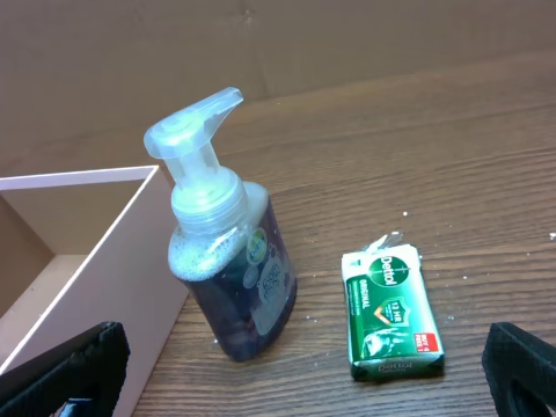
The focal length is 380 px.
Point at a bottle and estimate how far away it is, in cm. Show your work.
Location: (229, 262)
Opposite edges: (170, 243), (272, 213)
Span in pixels = sqrt((272 - 170)**2 + (243 - 213)**2) = 106 px
True span ~ 6.4 cm
Distance = focal length * true span / span in pixels = 380 * 6.4 / 106 = 22.9 cm
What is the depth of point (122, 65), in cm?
57.6
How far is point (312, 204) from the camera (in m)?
0.380
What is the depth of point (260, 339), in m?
0.256
